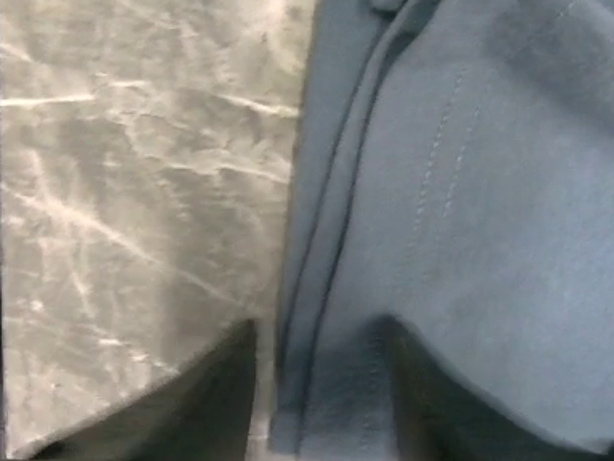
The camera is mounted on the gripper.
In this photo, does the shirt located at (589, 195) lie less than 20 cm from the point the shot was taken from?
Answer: yes
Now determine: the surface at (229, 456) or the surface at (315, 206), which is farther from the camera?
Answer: the surface at (315, 206)
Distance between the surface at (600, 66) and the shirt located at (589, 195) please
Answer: approx. 4.1 cm
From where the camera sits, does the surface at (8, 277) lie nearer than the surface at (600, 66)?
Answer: no
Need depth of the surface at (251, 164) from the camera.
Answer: approx. 13.6 cm
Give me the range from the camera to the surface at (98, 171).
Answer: approx. 13.6 cm
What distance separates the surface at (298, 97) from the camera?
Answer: approx. 13.2 cm
